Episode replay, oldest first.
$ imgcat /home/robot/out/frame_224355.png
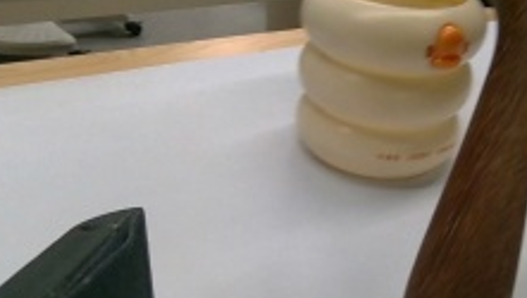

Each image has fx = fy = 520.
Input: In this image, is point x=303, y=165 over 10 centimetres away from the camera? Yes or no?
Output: yes
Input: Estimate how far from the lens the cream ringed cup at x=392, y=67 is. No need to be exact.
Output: 26 centimetres
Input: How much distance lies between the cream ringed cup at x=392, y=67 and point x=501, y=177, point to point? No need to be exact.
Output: 14 centimetres
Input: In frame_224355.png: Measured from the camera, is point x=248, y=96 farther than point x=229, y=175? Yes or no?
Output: yes
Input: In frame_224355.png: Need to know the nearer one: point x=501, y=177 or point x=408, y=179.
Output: point x=501, y=177
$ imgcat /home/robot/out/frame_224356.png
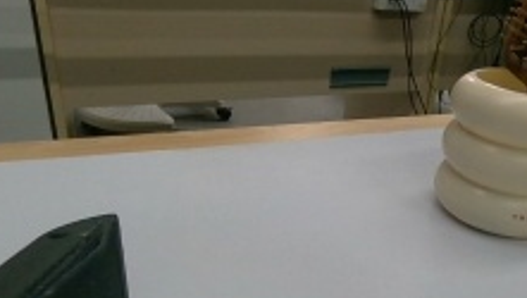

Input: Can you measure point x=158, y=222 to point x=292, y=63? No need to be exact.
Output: 129 centimetres
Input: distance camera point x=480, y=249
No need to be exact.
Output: 33 centimetres
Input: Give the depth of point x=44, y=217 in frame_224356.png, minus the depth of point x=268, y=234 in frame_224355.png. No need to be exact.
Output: 9 centimetres
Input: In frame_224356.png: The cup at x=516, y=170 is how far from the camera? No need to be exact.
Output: 32 centimetres
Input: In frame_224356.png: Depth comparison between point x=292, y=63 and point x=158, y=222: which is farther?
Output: point x=292, y=63
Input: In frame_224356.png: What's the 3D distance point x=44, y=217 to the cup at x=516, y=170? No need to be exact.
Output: 31 centimetres
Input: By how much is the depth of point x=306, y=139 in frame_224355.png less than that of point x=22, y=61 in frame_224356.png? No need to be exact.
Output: 102 centimetres
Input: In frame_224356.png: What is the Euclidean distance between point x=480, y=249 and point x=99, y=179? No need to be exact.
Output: 28 centimetres
